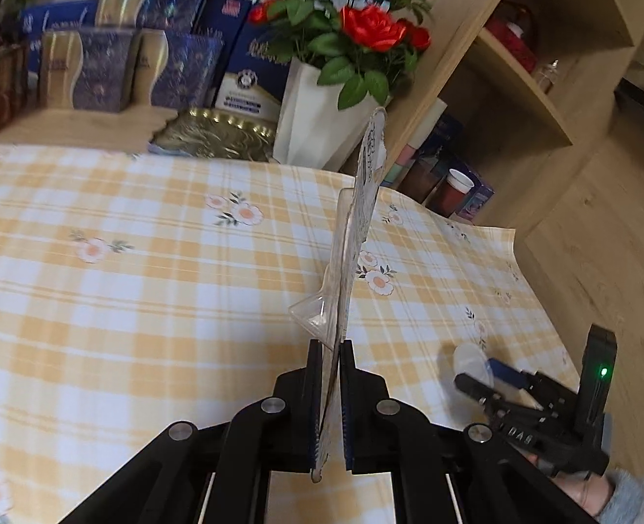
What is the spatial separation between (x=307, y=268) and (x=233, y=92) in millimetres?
480

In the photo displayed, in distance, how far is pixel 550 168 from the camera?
0.55m

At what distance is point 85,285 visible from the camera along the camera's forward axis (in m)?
0.19

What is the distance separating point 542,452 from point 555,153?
68.7 centimetres

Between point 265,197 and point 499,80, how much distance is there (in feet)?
1.99

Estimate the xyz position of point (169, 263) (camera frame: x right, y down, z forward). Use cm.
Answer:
(-13.7, 0.1, 24.6)

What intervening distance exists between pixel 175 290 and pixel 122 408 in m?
0.11

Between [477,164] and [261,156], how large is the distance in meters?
0.62

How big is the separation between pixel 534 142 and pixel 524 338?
50.0 centimetres

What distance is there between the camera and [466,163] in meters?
0.75

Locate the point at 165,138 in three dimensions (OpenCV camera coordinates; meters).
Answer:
(-0.259, -0.205, 0.418)

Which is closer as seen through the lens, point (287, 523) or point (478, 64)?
point (287, 523)

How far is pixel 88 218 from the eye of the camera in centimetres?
23.1

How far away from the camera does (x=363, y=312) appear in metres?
0.31

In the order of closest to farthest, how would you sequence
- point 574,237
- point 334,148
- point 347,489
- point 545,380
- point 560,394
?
1. point 347,489
2. point 560,394
3. point 545,380
4. point 334,148
5. point 574,237

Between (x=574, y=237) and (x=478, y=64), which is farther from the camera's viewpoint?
(x=574, y=237)

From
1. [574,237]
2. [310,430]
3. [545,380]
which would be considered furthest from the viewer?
[574,237]

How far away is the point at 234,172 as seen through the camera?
38.0 centimetres

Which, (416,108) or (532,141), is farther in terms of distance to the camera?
(532,141)

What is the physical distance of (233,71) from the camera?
1.712 ft

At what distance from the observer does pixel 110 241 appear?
22.9 centimetres

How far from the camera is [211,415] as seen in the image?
0.583ft

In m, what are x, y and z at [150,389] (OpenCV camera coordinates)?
(-0.119, 0.087, 0.169)
